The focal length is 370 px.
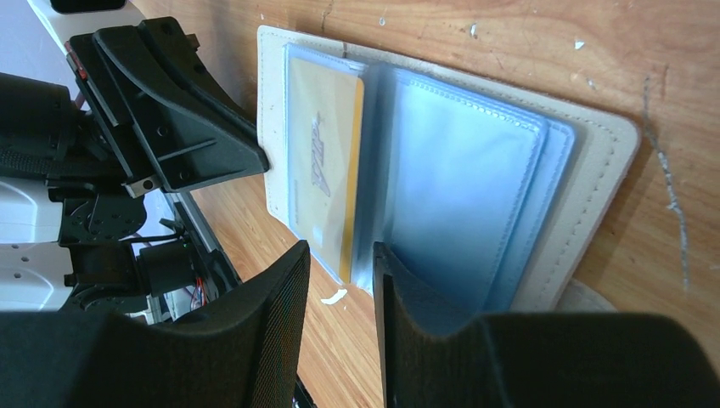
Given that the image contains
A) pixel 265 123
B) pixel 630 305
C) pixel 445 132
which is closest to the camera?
pixel 630 305

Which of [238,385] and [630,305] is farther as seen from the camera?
[630,305]

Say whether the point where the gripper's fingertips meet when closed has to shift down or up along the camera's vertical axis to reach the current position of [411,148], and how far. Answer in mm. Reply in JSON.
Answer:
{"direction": "up", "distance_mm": 37}

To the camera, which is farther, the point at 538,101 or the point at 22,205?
the point at 22,205

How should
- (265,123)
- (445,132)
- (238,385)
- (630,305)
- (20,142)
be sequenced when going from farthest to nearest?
(20,142)
(265,123)
(445,132)
(630,305)
(238,385)

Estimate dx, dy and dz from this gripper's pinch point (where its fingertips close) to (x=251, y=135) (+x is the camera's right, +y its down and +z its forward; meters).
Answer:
(-0.051, -0.056, 0.050)

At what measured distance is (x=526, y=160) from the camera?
3.59 inches

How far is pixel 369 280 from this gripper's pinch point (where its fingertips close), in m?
0.020

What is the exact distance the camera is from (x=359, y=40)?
14.2cm

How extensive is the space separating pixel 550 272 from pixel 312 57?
0.109m

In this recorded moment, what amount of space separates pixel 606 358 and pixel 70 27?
0.932 ft

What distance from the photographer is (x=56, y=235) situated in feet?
0.988

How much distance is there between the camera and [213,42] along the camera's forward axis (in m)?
0.279

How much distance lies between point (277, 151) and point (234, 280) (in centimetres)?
25.4

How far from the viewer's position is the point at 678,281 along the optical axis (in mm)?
76

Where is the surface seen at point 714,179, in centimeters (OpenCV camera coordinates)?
(6.7, -0.4, 6.8)

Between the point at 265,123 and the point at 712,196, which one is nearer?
the point at 712,196

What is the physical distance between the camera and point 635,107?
0.076 metres

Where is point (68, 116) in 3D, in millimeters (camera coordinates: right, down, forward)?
(-204, -61, 256)

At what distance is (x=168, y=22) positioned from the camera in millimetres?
227

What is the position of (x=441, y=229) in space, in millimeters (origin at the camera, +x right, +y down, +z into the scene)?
(27, 9, 117)

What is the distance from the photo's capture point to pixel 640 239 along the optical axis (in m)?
0.080

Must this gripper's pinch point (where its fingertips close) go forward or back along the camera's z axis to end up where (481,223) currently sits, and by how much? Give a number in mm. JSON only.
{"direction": "back", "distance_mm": 44}

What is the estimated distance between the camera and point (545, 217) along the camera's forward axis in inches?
3.64

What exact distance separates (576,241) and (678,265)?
20 millimetres

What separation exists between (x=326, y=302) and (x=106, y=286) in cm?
30.0

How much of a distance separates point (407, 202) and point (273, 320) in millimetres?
64
